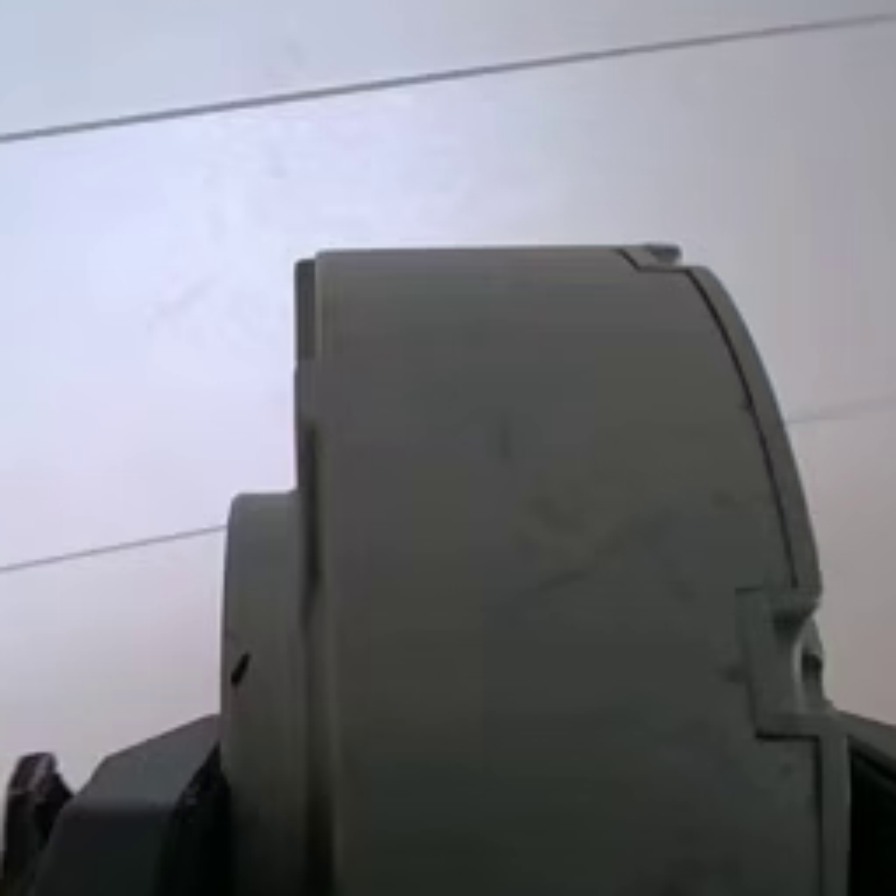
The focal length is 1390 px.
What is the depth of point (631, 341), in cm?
9.7
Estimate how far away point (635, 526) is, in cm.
8.8
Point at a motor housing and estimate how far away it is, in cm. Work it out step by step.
Location: (547, 838)
Edges: (239, 860), (844, 850)
Apparent size = √((844 − 239)² + (860 − 850)²) = 605 px
Physical size ≈ 3.6 cm
Depth = focal length × physical size / apparent size = 1390 × 3.6 / 605 = 8.3 cm
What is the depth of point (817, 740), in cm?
8.1
